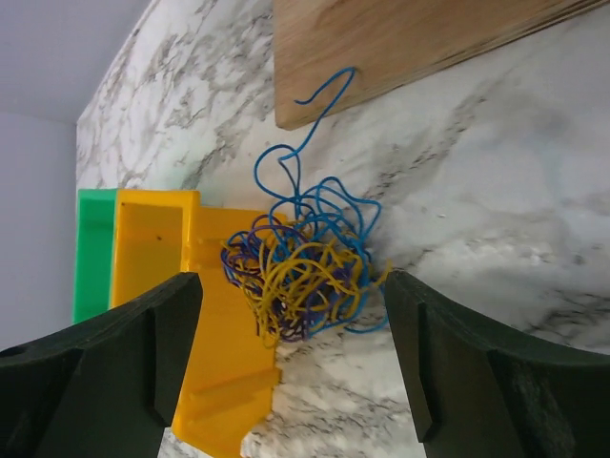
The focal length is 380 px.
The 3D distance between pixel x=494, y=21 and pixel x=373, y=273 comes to 5.2 inches.
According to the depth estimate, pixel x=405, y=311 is 4.8 inches from the camera.
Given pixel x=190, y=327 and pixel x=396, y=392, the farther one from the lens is pixel x=396, y=392.
